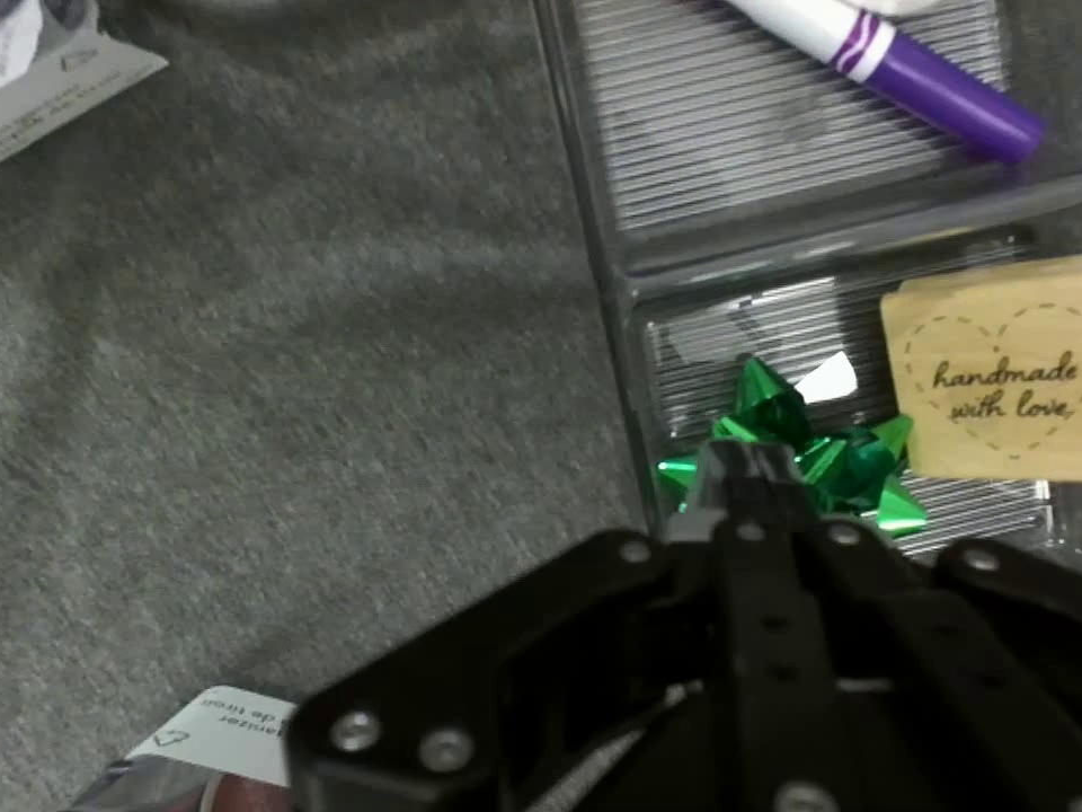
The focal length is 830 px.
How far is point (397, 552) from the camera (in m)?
0.24
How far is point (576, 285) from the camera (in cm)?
22.6
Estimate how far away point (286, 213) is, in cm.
21.9
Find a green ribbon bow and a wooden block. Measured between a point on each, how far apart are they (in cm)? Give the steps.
Green ribbon bow: pixel (859, 468), depth ≈ 20.8 cm
Wooden block: pixel (1018, 379), depth ≈ 19.6 cm
Difference across the image ≈ 4.0 cm
Depth difference = 20.8 − 19.6 = 1.2 cm
Total distance = √(difference across the image² + depth difference²) = √(4.0² + 1.2²) = 4.2 cm
